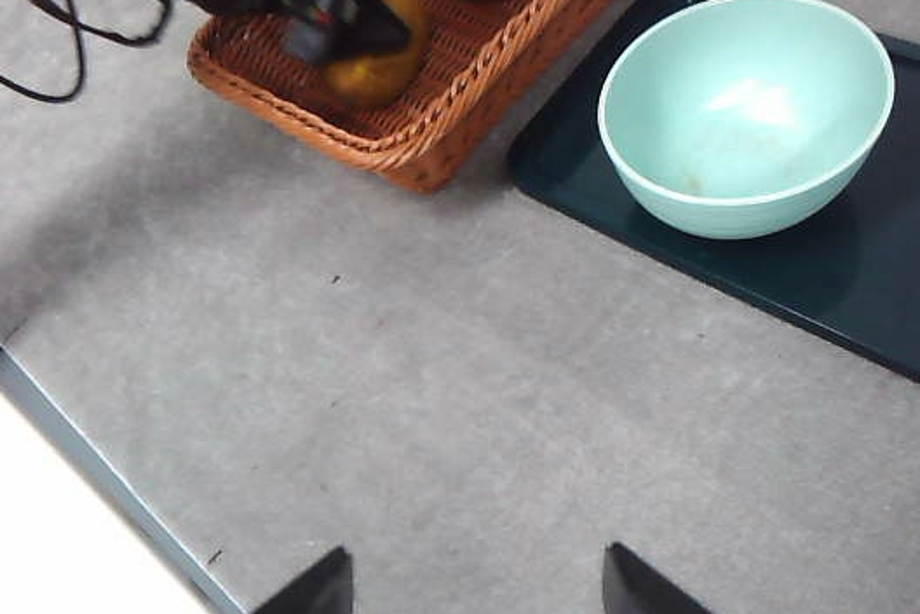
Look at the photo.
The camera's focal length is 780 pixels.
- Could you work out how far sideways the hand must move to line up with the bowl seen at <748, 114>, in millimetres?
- right 137 mm
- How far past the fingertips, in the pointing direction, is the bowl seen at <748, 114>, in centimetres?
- about 31.2 cm
